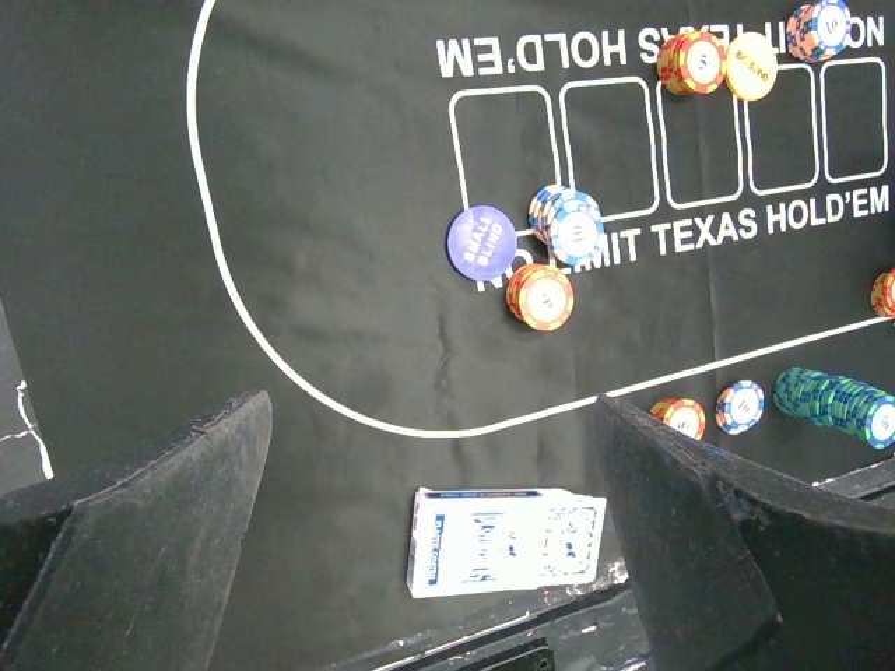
**Looking at the gripper, is the blue disc near (483, 234) off to its left or its right?**
right

**How far forward, along the gripper's axis, is the blue disc near (483, 234) from the tips of the jaws in millimetres? Number only.**
196

